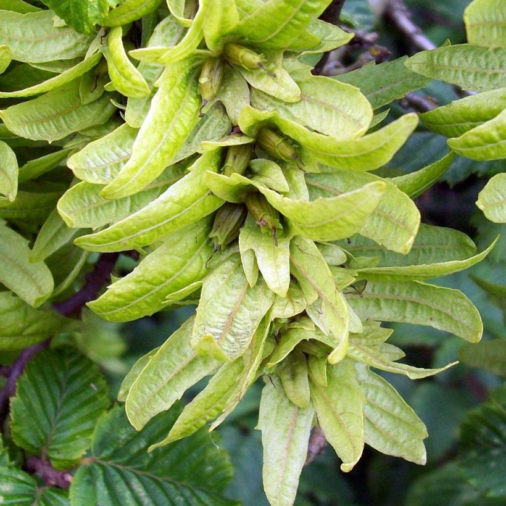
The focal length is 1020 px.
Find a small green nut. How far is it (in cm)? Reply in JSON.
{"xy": [228, 224], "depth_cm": 16.1}
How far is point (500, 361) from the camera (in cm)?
21.3
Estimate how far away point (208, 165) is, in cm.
15.4
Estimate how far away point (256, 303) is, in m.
0.159
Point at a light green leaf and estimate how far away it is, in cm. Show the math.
Pixel: (160, 212)
Edges: (91, 250), (217, 168)
Size in pixels = √((217 − 91)² + (250 − 168)²) = 150 px
Actual size ≈ 2.2 cm
Depth = focal length × actual size ÷ size in pixels = 1020 × 2.2 ÷ 150 = 15.0 cm
